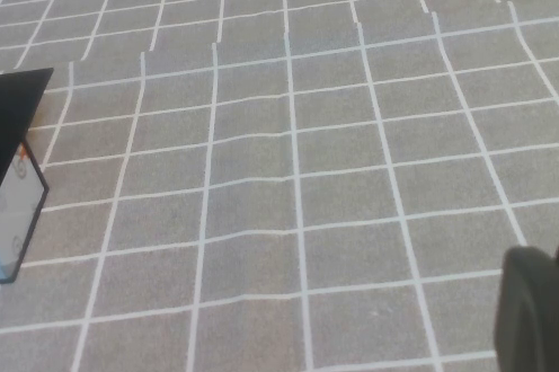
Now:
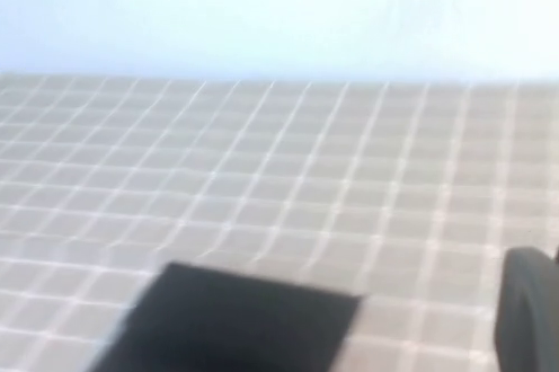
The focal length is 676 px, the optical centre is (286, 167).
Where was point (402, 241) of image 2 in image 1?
[120, 33]
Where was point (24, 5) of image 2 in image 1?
out of view
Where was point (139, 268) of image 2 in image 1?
out of view
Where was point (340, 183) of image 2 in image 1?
out of view
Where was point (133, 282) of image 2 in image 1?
out of view
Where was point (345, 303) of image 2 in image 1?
[35, 75]
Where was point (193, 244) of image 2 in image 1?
out of view
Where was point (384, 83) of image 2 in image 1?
out of view
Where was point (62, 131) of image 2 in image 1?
out of view
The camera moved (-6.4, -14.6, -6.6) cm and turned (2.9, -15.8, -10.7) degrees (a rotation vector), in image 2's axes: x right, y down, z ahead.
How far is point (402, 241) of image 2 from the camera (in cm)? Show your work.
In image 1: (120, 33)
Lens distortion: small
Without the rotation = (120, 33) rotated by (-2.9, 15.8, 10.7) degrees = (333, 61)
Disparity in y = 61 − 241 = -180 px
Pixels from centre = 61 − 167 = -106 px
Depth = (focal length × move down − pixels from centre × move ahead) ÷ disparity = (676 × (-14.6) − (-106) × (-6.6)) ÷ (-180) = (-9869.6 − 699.6) ÷ (-180) = -10569.2 ÷ (-180) = 58.7 cm
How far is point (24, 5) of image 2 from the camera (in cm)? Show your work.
In image 1: out of view, so can't triangulate
Depth by eye ≈ 92.7 cm
